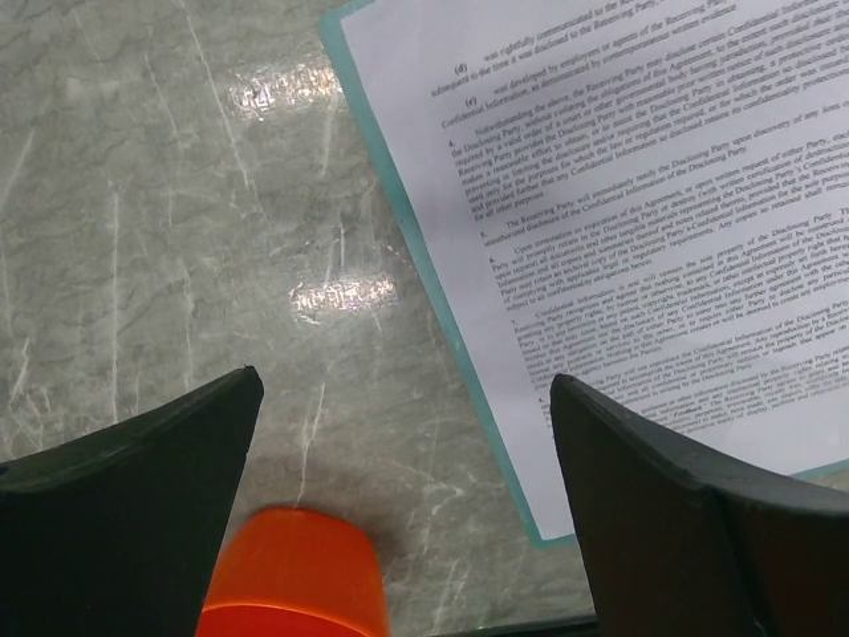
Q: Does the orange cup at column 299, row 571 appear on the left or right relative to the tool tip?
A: Left
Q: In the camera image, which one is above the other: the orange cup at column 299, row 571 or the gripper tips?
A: The gripper tips
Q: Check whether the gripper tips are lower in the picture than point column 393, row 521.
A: No
